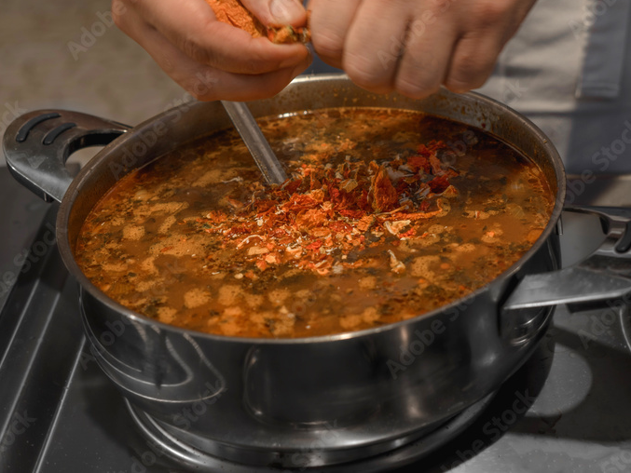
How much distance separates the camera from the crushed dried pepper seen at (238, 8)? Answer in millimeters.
About 573 mm.

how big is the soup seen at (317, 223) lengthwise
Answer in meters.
About 0.257 m.

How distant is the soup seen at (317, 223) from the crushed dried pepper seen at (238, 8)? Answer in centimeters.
About 12.2 cm.

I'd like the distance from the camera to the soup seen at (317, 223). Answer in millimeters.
About 581 mm.

